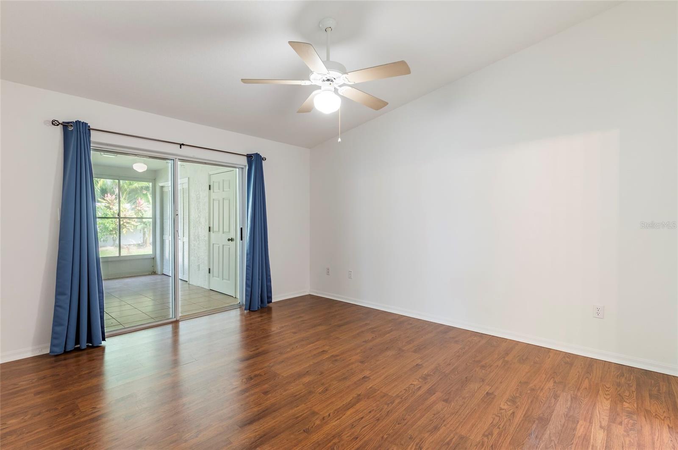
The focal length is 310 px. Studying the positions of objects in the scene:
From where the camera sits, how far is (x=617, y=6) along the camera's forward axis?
2.78 metres

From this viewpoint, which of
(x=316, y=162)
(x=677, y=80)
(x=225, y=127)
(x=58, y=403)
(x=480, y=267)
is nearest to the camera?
(x=58, y=403)

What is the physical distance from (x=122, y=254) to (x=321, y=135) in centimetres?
320

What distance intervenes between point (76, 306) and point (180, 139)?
7.15ft

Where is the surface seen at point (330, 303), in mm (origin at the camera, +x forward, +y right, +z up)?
(4887, -137, -1244)

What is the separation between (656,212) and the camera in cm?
264

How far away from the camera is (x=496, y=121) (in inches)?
138

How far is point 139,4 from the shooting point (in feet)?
7.05

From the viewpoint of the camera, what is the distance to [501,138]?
136 inches

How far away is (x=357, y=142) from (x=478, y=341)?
126 inches

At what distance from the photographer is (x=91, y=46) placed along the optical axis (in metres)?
2.49

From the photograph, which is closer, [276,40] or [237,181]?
[276,40]

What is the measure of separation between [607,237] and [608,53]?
1.69m

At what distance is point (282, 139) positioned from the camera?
4.98 m

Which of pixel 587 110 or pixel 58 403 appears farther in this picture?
pixel 587 110

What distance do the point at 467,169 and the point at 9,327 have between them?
16.1 feet

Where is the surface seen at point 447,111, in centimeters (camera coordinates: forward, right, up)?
(387, 136, 142)

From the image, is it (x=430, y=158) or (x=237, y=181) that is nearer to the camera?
(x=430, y=158)

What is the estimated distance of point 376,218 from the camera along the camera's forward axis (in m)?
4.62

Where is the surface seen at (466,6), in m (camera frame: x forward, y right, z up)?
(2.55, 1.05, 1.80)

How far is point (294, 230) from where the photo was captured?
17.6 ft

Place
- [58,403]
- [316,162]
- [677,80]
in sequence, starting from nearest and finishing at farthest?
1. [58,403]
2. [677,80]
3. [316,162]

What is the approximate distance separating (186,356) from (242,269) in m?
1.93
